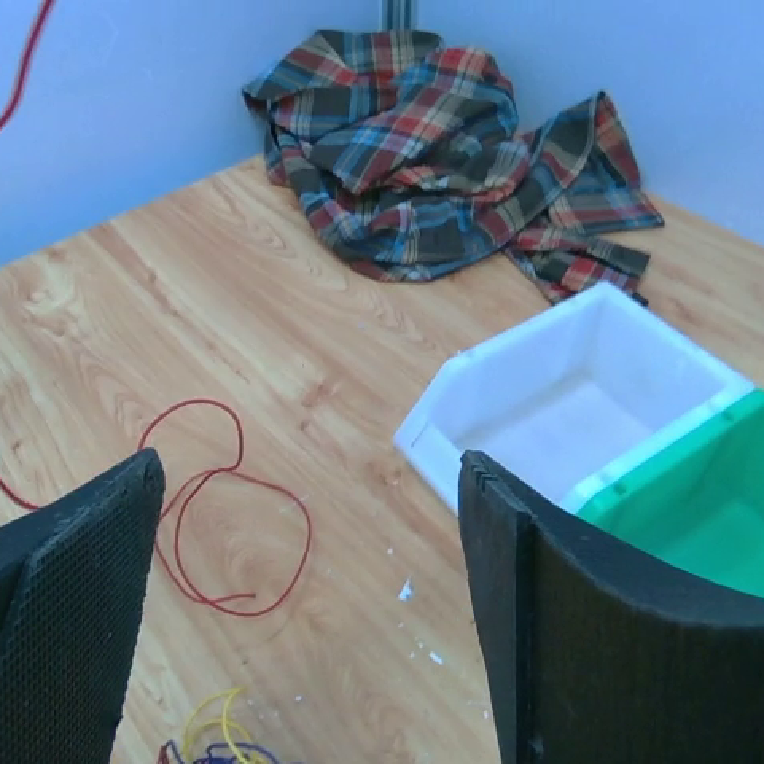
from the camera's view, the green bin at (755, 505) is, relative to the white plastic bin at (586, 385), on the right.
The green bin at (755, 505) is the target; the vertical direction the white plastic bin at (586, 385) needs to travel in the image is down.
